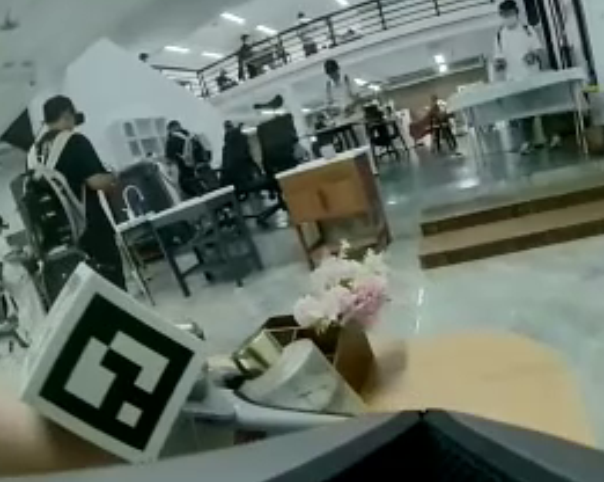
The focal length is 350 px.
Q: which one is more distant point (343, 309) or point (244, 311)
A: Point (244, 311)
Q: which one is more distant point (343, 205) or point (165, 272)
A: Point (165, 272)
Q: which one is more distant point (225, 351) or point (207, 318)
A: Point (207, 318)
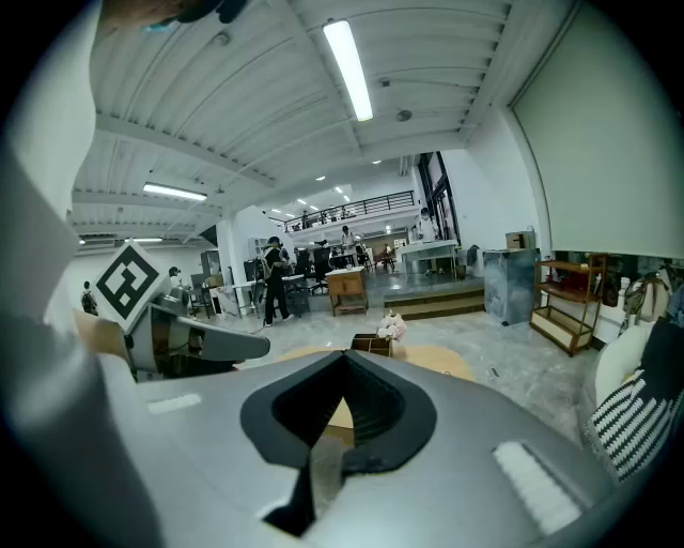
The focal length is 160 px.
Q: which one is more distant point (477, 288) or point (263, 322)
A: Point (263, 322)
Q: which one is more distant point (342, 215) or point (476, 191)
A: Point (342, 215)
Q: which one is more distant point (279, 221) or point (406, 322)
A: Point (279, 221)
